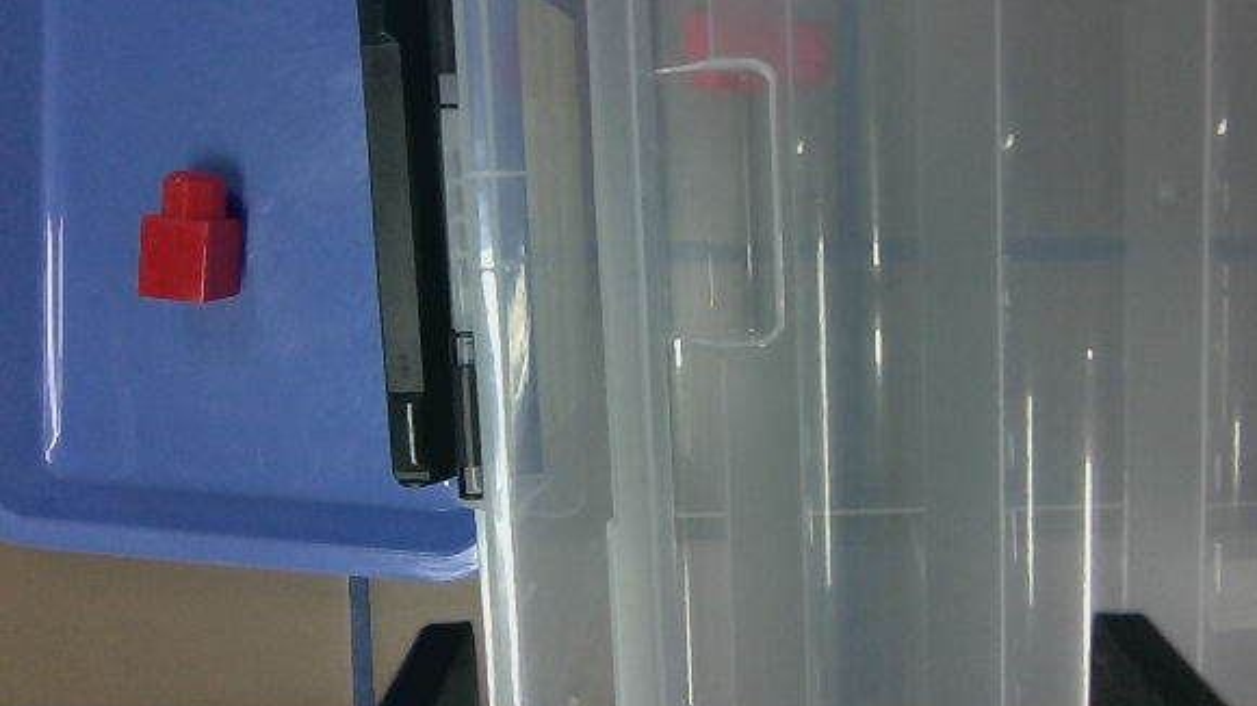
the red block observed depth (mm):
452
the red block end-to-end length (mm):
59
